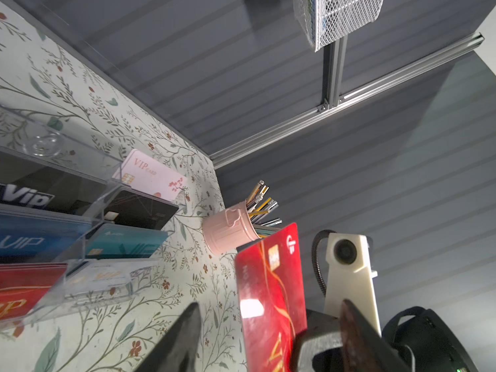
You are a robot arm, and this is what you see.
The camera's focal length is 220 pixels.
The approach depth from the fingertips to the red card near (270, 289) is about 1.6 cm.
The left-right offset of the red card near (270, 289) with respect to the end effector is 0.2 cm right.
